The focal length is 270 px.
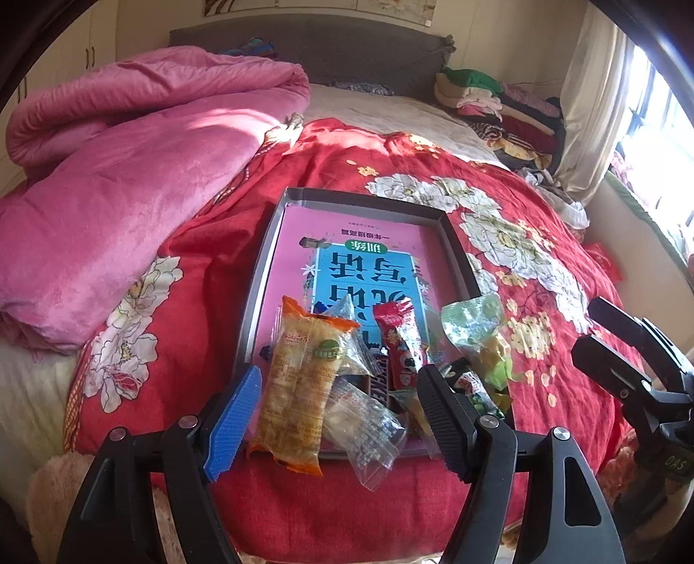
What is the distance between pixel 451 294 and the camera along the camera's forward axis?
0.291m

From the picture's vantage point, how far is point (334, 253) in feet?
0.999

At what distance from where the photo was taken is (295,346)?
0.488ft

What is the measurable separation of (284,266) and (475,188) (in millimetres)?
476

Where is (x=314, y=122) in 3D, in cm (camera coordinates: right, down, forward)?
(-6.6, -43.1, 55.7)

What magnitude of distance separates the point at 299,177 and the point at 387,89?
1.639 metres

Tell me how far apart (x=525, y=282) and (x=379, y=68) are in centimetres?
192.7

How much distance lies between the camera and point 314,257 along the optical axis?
0.296m

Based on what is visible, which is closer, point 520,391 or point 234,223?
point 520,391

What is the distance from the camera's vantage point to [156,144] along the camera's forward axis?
0.948 ft

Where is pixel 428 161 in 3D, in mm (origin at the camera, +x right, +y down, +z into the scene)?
(207, -323, 553)

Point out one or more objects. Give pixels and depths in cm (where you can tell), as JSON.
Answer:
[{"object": "clear wrapper", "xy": [367, 427]}, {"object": "pink quilt", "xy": [130, 182], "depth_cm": 21.4}, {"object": "red packet", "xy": [399, 343], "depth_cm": 18.9}, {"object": "orange-yellow snack pack", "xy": [303, 386], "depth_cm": 14.3}, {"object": "grey tray", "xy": [260, 277], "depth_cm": 24.7}, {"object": "dark choc bar", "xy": [381, 384], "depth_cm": 17.9}]

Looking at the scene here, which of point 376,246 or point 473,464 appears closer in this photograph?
point 473,464

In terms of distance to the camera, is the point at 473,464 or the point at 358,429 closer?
the point at 473,464

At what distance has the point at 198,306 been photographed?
245 mm

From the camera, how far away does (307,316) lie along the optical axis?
0.156 metres

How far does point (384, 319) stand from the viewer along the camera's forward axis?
0.636 ft

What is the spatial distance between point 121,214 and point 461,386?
35.5 cm
